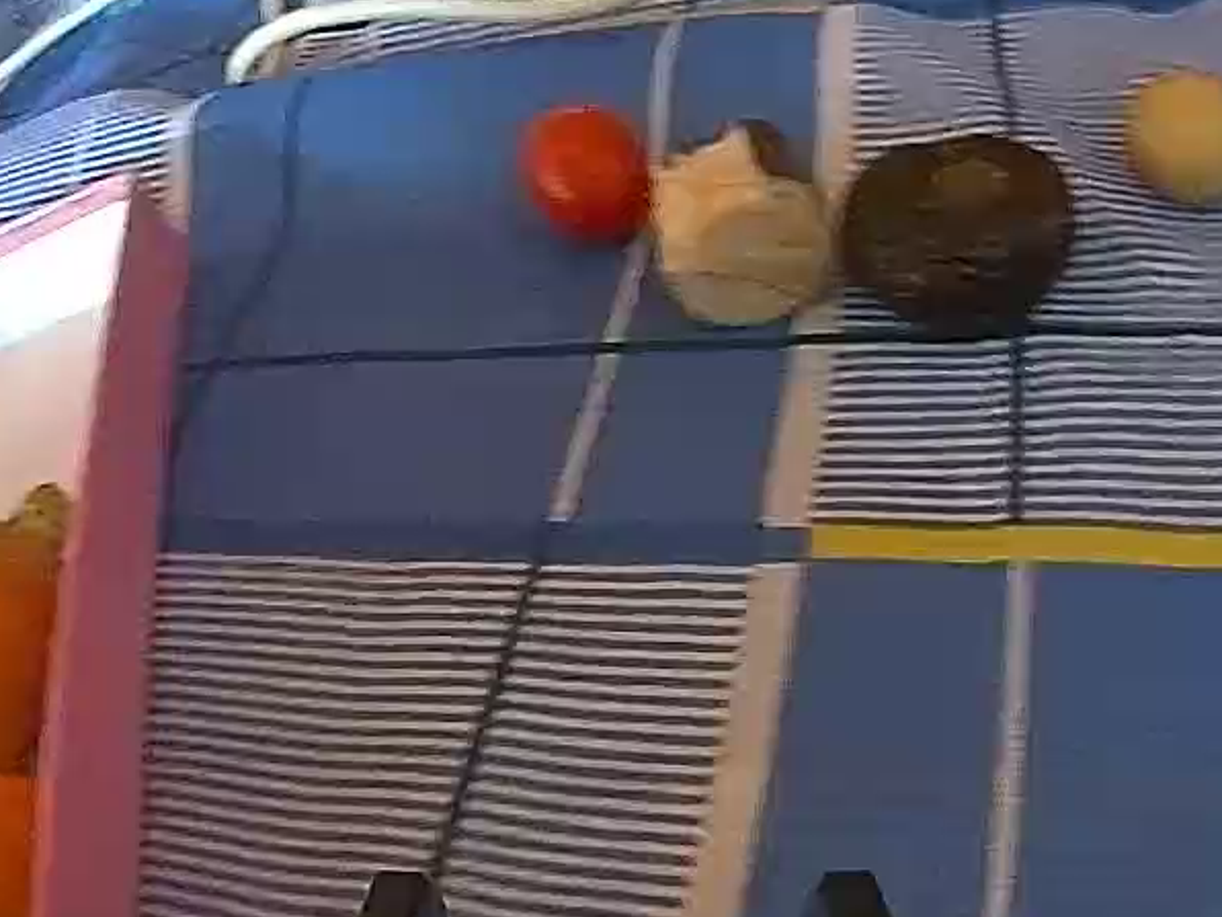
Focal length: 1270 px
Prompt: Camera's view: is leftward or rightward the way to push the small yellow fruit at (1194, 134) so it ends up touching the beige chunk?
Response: Leftward.

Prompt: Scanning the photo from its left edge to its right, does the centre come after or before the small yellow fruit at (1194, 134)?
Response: Before.

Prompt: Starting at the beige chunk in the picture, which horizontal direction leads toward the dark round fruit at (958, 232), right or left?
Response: Right.

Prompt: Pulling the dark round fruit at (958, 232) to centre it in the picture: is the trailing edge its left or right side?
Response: Right.

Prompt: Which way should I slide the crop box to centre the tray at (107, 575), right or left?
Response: Left.

